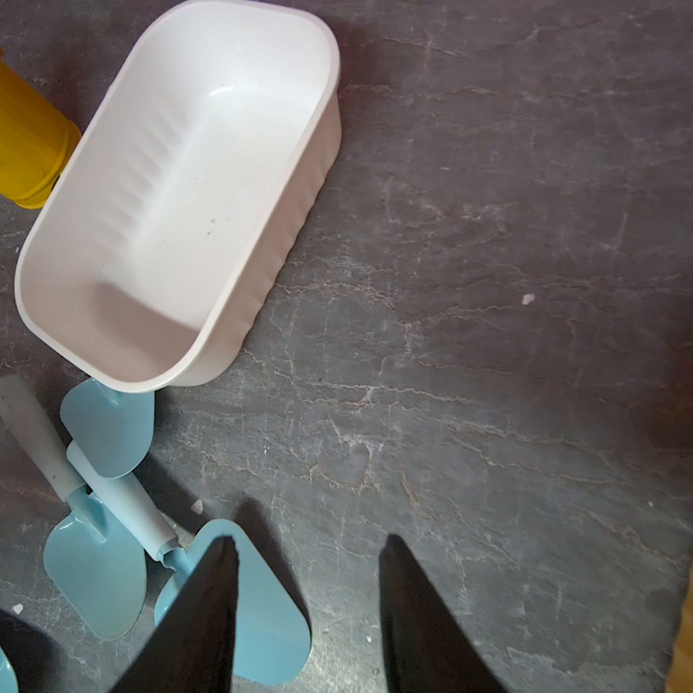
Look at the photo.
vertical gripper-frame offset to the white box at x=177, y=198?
Up: 4.1 centimeters
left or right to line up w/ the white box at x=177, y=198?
Left
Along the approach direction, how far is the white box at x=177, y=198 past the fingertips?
27.7 centimeters
